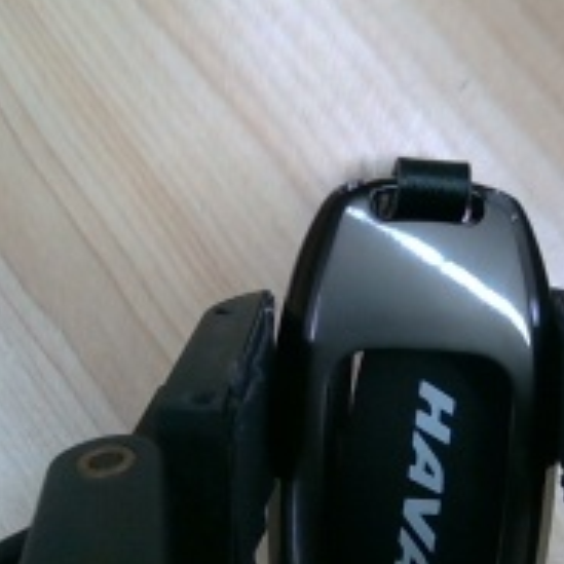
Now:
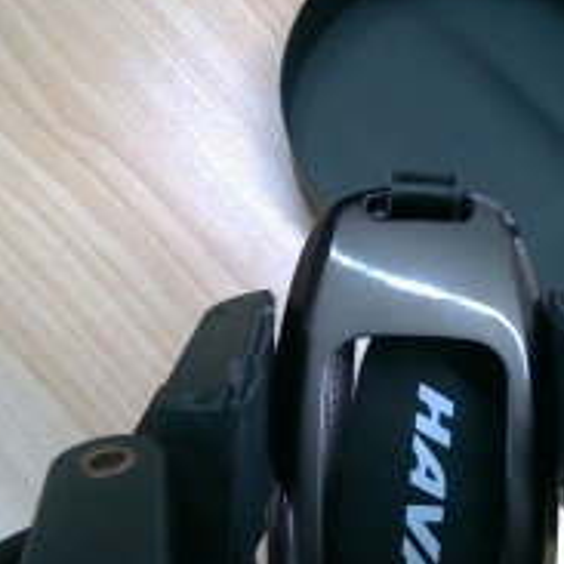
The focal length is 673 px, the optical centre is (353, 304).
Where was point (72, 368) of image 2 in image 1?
[238, 52]
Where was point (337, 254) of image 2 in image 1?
moved
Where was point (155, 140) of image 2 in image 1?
out of view
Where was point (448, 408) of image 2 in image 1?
moved
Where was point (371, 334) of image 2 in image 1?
moved
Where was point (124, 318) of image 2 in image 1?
out of view
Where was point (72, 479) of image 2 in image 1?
on the gripper
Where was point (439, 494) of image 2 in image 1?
moved
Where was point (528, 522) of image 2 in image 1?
on the gripper
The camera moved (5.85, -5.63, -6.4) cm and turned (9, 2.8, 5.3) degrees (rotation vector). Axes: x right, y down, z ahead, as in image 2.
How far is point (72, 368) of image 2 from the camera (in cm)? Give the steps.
Same point in image 1: (238, 52)
Lens distortion: small
Corrected for the turn = (238, 52) rotated by (-9, -2.8, -5.3) degrees = (192, 177)
Shift in y = 177 - 368 = -191 px
Pixels from centre = 177 - 304 = -127 px
Depth = (focal length * move down - pixels from centre * move ahead) / shift = (673 * (-5.63) - (-127) * (-6.4)) / (-191) = (-3788.99 - 812.8) / (-191) = -4601.79 / (-191) = 24.1 cm
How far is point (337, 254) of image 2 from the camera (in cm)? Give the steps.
Same point in image 1: it moved, so can't triangulate
Estimated depth: about 9.3 cm
